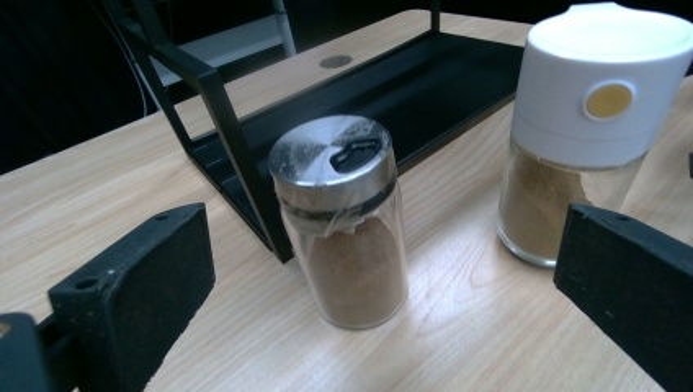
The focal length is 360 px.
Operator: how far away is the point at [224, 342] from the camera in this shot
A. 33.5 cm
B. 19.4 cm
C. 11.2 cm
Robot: B.
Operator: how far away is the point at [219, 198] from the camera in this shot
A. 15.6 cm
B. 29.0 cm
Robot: B.
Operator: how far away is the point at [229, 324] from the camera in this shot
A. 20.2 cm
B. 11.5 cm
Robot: A.
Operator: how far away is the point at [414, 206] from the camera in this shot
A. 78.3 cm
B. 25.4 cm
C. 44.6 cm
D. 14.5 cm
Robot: B.
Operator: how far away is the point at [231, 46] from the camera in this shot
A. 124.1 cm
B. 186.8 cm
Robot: B.
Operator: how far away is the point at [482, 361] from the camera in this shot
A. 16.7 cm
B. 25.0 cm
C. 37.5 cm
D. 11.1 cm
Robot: A.
